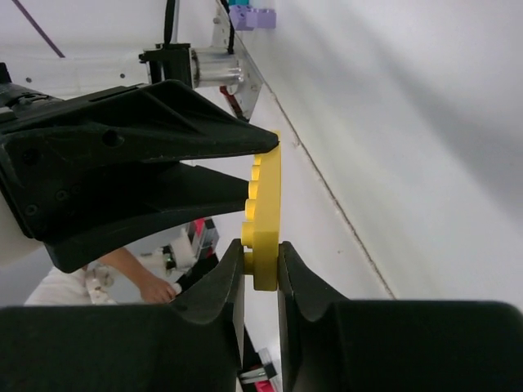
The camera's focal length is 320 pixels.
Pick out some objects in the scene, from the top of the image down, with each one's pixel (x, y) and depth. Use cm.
purple toy brick: [238, 13], 47.2 cm
purple toy brick: [256, 18], 44.4 cm

